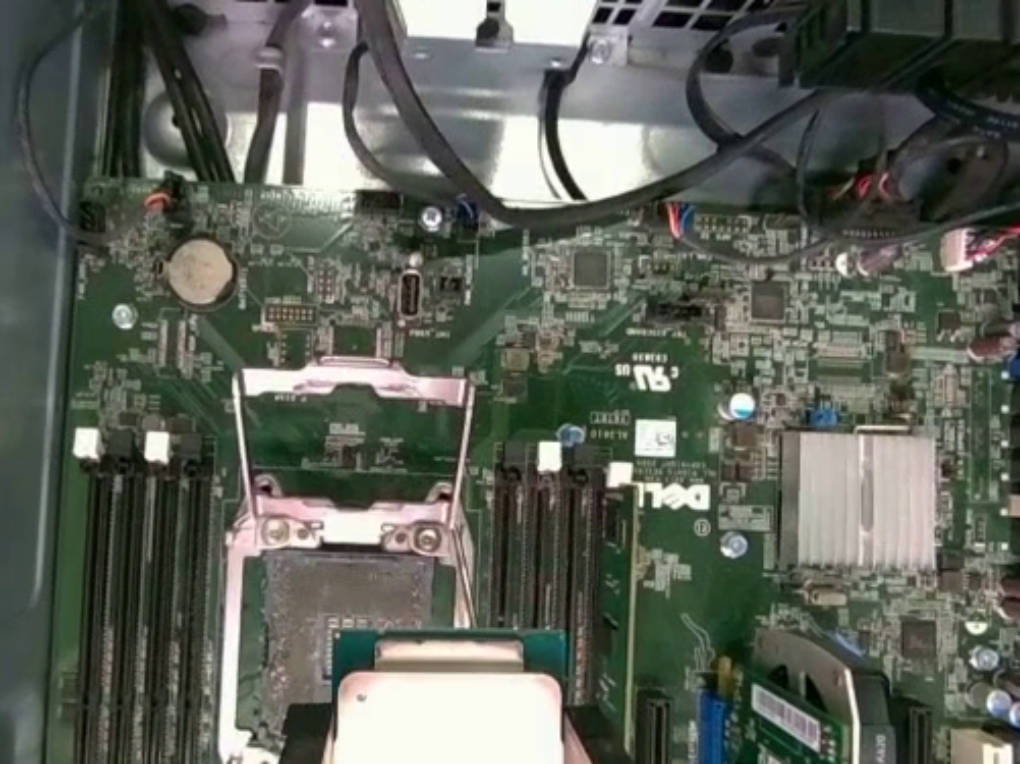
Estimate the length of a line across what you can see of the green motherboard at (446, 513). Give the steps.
Actual size ≈ 30.0 cm
Endpoints: (62, 497), (1008, 537)
Apparent size = √((1008 - 62)² + (537 - 497)²) = 947 px
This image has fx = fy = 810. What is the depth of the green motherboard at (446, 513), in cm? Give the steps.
Distance = focal length · actual size / apparent size = 810 · 30.0 / 947 = 25.7 cm
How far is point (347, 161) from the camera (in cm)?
27.2
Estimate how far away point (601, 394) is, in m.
0.26
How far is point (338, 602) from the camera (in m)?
0.24
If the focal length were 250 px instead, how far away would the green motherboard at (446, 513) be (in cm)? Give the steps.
Distance = focal length · actual size / apparent size = 250 · 30.0 / 947 = 7.9 cm
